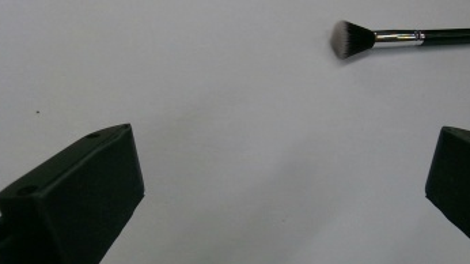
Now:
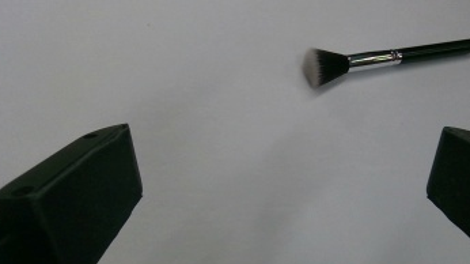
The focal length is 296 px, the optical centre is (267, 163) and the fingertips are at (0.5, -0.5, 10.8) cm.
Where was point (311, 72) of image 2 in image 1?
[339, 42]
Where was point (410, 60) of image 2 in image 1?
[432, 42]
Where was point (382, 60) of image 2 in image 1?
[406, 38]
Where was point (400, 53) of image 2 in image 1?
[422, 34]
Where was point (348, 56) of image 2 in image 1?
[374, 31]
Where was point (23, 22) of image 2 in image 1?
out of view
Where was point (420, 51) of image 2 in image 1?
[442, 34]
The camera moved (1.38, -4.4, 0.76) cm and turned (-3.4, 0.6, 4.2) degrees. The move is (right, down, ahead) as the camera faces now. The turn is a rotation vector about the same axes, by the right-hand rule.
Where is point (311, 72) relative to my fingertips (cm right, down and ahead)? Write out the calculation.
Same point in image 1: (339, 42)
Lens distortion: small
With the camera's turn undone = (339, 42) rotated by (3.4, -0.6, -4.2) degrees = (328, 16)
Parallax in y = 16 - 72 = -56 px
Pixels from centre = 16 - 163 = -147 px
Depth = (focal length * move down - pixels from centre * move ahead) / parallax = (296 * (-4.4) - (-147) * 0.76) / (-56) = (-1302.4 - (-111.72)) / (-56) = -1190.68 / (-56) = 21.3 cm
Right of the camera = (x - centre x) * depth / focal length = (311 - 267) * 21.3 / 296 = 3.2 cm
Down from the camera = (y - centre y) * depth / focal length = (72 - 163) * 21.3 / 296 = -6.5 cm
From the fingertips = (right, down, depth) - fingertips = (3.2, -6.5, 21.3) - (0.5, -0.5, 10.8) = (2.7, -6.0, 10.5) cm
Between the fingers? no
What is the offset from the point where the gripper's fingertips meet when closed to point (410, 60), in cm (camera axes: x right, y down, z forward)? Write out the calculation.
Same point in image 1: (432, 42)
Lens distortion: small
With the camera's turn undone = (432, 42) rotated by (3.4, -0.6, -4.2) degrees = (422, 10)
Parallax in y = 10 - 60 = -50 px
Pixels from centre = 10 - 163 = -153 px
Depth = (focal length * move down - pixels from centre * move ahead) / parallax = (296 * (-4.4) - (-153) * 0.76) / (-50) = (-1302.4 - (-116.28)) / (-50) = -1186.12 / (-50) = 23.7 cm
Right of the camera = (x - centre x) * depth / focal length = (410 - 267) * 23.7 / 296 = 11.4 cm
Down from the camera = (y - centre y) * depth / focal length = (60 - 163) * 23.7 / 296 = -8.2 cm
From the fingertips = (right, down, depth) - fingertips = (11.4, -8.2, 23.7) - (0.5, -0.5, 10.8) = (10.9, -7.7, 12.9) cm
Between the fingers? no
